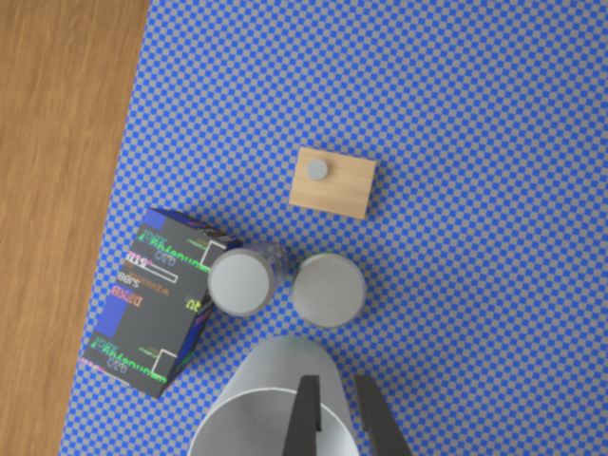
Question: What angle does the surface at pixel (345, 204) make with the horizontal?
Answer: 0°.

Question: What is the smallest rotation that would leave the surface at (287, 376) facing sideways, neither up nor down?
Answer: 2°.

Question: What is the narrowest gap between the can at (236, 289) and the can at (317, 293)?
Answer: 0.8 cm.

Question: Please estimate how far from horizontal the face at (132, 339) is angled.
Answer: 0°.

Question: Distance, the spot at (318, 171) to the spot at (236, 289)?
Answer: 16.6 cm.

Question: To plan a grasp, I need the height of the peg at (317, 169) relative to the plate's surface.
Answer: 0.9 cm.

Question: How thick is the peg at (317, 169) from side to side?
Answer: 2.3 cm.

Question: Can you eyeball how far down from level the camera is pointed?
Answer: 87°.

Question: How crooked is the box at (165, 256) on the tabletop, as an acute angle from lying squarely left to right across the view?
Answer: 65°.

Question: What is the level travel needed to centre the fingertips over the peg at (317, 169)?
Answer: 13.3 cm.

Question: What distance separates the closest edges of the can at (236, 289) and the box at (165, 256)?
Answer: 1.3 cm.

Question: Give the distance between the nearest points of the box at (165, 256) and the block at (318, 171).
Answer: 7.3 cm.

